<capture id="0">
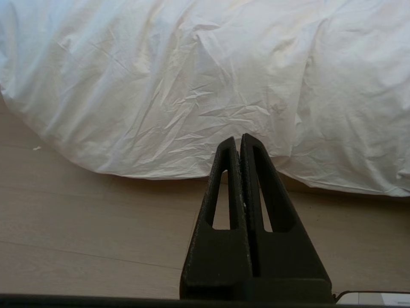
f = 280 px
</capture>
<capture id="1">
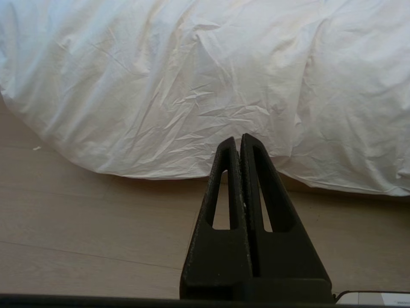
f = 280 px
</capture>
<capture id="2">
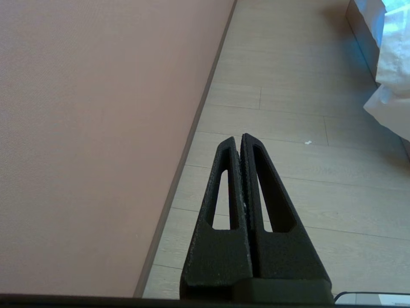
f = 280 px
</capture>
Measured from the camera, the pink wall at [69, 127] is 394 millimetres away.
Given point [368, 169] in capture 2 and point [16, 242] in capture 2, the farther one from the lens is point [368, 169] in capture 2.
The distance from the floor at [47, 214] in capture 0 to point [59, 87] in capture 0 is 509 millimetres.
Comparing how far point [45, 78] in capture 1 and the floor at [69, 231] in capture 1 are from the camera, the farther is the floor at [69, 231] in capture 1.
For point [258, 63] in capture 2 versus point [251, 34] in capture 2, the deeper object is point [251, 34] in capture 2.
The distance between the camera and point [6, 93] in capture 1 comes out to 710 millimetres.
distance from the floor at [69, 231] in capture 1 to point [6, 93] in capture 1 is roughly 460 millimetres
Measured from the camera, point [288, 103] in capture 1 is 572 millimetres away.
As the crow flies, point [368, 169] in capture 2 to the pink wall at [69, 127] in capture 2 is 1056 millimetres.
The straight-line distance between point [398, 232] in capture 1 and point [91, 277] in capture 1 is 945 millimetres.
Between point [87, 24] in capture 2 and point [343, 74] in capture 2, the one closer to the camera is point [87, 24] in capture 2.
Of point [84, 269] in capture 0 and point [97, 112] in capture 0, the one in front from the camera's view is point [97, 112] in capture 0.
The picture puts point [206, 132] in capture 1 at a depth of 654 millimetres.
